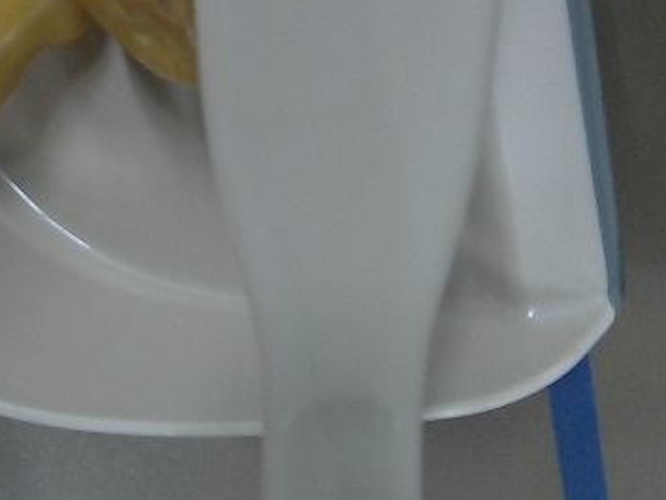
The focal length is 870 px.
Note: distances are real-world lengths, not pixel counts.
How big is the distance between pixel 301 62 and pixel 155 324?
10.9cm

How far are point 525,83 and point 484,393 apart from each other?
2.47 inches

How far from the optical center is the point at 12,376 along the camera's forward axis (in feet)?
0.602

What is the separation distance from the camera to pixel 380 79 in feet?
0.380

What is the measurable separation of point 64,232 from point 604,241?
0.128m

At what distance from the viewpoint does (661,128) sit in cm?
17.7

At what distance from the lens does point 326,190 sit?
119 millimetres

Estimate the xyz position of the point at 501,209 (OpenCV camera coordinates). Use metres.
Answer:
(0.035, -0.009, 0.187)

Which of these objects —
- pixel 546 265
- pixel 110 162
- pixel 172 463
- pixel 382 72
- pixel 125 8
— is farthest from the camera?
pixel 172 463

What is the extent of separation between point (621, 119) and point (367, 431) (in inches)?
3.59

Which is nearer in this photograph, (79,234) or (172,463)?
(79,234)

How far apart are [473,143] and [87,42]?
11.1 cm

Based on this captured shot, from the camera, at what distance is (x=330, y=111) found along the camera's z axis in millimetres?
116

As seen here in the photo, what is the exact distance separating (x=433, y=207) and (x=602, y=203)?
73mm

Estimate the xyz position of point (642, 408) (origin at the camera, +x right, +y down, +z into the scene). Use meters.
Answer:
(0.069, 0.035, 0.202)

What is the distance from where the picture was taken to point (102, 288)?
0.214m

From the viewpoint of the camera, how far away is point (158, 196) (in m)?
0.211

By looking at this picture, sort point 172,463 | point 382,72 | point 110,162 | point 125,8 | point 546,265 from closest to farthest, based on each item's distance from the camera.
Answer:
point 382,72 < point 125,8 < point 546,265 < point 110,162 < point 172,463

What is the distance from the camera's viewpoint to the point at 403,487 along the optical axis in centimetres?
12.6

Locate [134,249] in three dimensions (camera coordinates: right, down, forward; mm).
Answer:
(-50, 0, 217)

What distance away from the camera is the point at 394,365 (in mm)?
124

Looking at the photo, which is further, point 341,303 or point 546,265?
point 546,265

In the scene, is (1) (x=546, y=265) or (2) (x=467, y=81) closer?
(2) (x=467, y=81)
